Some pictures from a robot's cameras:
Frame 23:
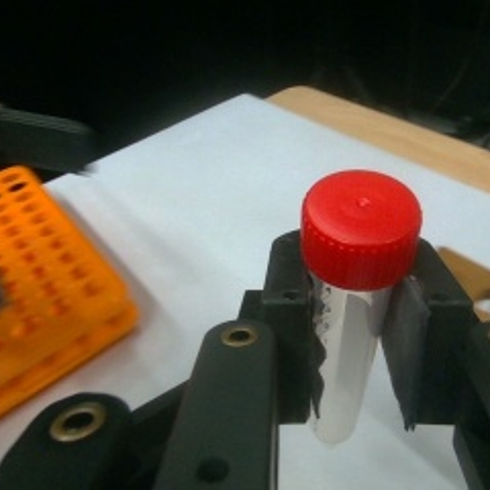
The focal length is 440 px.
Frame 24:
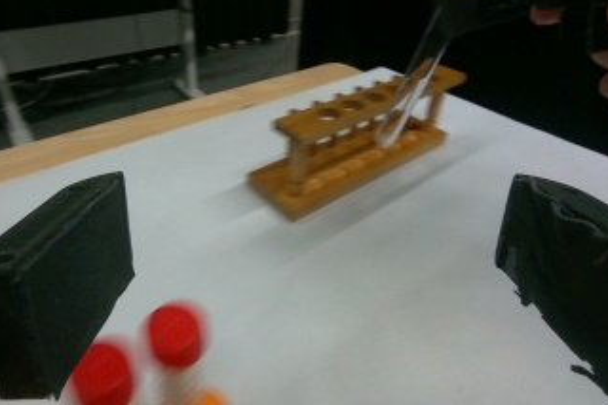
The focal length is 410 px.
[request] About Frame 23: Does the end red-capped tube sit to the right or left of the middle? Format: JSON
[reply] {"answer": "right"}
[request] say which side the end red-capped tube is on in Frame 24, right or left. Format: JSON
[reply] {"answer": "left"}
